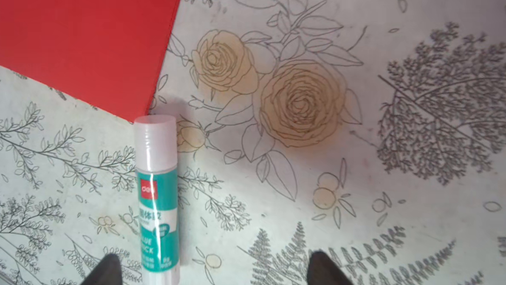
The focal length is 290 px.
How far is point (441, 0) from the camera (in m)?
0.11
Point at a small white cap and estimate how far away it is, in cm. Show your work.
Location: (156, 148)
Endpoints: (135, 144), (176, 142)
Span in pixels = √((176 - 135)² + (144 - 142)²) = 41 px
Actual span ≈ 1.8 cm
Depth = focal length × actual span / span in pixels = 290 × 1.8 / 41 = 12.7 cm
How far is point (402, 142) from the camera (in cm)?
12.3
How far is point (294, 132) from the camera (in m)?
0.13
